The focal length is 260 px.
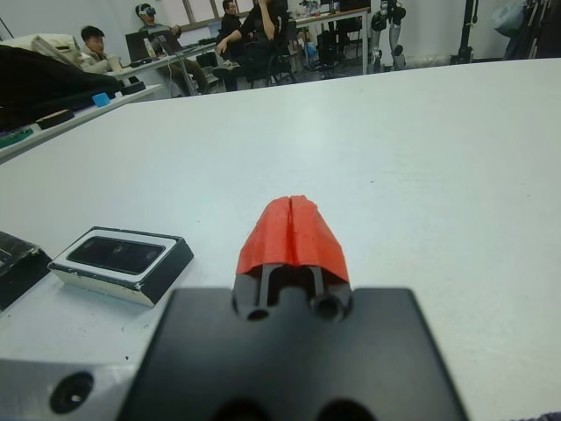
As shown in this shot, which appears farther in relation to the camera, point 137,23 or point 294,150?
point 137,23

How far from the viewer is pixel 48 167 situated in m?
0.500

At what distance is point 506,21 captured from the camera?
6.130 ft

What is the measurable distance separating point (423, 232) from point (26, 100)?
1.295m

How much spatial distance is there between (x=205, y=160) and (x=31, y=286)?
227 mm

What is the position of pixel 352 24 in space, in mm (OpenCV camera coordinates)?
(674, -2144, 2757)

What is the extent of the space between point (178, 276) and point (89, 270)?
6.1cm

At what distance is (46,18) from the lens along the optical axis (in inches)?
81.35

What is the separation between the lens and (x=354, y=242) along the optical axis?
0.608ft

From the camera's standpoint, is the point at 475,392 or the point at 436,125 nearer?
the point at 475,392

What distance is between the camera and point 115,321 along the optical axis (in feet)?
0.569

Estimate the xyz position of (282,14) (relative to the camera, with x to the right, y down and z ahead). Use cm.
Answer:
(-5.3, -170.5, 208.4)

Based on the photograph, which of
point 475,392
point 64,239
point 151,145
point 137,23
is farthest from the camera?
point 137,23

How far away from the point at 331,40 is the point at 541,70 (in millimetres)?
3178

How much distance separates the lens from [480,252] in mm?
158

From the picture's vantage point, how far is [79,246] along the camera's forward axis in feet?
0.704

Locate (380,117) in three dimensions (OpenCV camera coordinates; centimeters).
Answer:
(12.7, -15.3, 36.4)

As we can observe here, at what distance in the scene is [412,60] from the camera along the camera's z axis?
2.684 metres

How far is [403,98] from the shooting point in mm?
403

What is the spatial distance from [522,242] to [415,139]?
16.9 cm

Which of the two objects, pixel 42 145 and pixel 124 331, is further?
pixel 42 145

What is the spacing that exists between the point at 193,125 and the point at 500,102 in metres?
0.497

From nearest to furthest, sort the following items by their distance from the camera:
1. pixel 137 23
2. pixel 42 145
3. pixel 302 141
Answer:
1. pixel 302 141
2. pixel 42 145
3. pixel 137 23
